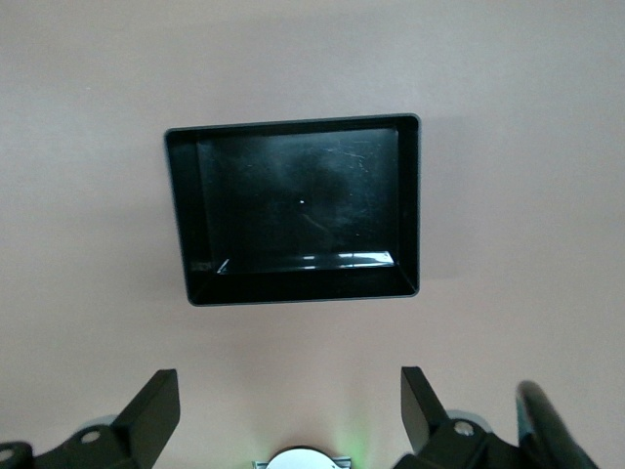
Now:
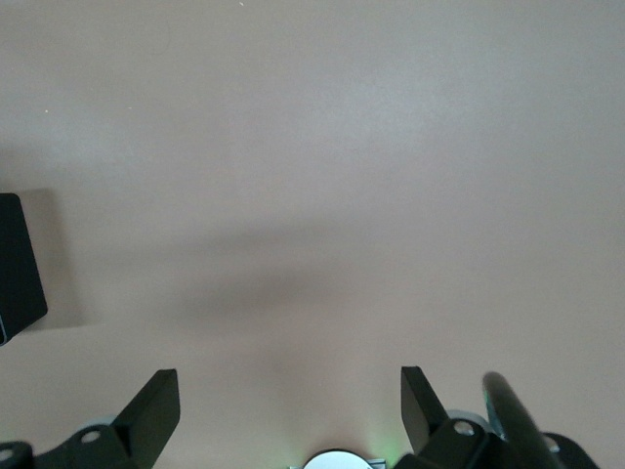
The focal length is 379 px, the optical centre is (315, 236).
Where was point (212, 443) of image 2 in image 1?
[178, 436]
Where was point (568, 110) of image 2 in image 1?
[558, 114]
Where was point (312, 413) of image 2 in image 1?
[280, 411]
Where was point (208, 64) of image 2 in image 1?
[174, 45]
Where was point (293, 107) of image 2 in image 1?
[266, 97]
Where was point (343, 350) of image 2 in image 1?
[312, 350]
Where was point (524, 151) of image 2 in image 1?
[509, 155]
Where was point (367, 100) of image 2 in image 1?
[346, 92]
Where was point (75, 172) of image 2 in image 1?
[30, 156]
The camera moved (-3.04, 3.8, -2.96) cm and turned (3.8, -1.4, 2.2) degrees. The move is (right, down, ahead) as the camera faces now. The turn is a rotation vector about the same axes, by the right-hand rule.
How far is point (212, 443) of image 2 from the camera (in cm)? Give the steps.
Same point in image 1: (178, 436)
Lens distortion: small
Corrected for the turn = (178, 436) rotated by (-3.8, 1.4, -2.2) degrees = (192, 473)
Shift in y = 473 − 443 = 30 px
Pixels from centre = 473 − 236 = 237 px
Depth = (focal length × move down − pixels from centre × move ahead) ÷ shift = (379 × 3.8 − 237 × (-2.96)) ÷ 30 = (1440.2 − (-701.52)) ÷ 30 = 2141.72 ÷ 30 = 71.4 cm
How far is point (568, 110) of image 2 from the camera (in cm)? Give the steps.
Same point in image 1: (558, 114)
Lens distortion: small
Corrected for the turn = (558, 114) rotated by (-3.8, 1.4, -2.2) degrees = (562, 130)
Shift in y = 130 − 110 = 20 px
Pixels from centre = 130 − 236 = -106 px
Depth = (focal length × move down − pixels from centre × move ahead) ÷ shift = (379 × 3.8 − (-106) × (-2.96)) ÷ 20 = (1440.2 − 313.76) ÷ 20 = 1126.44 ÷ 20 = 56.3 cm
